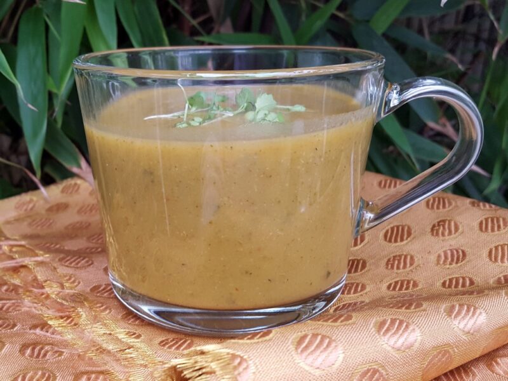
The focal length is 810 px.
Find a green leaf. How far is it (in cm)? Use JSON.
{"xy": [32, 81], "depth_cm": 37.2}
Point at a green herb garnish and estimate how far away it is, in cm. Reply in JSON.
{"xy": [220, 110], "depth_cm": 25.2}
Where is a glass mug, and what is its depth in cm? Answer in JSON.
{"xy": [242, 176], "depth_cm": 25.1}
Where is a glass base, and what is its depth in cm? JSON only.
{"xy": [223, 316], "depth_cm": 26.9}
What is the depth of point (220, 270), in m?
0.263
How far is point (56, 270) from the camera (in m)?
0.324
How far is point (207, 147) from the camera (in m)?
0.248
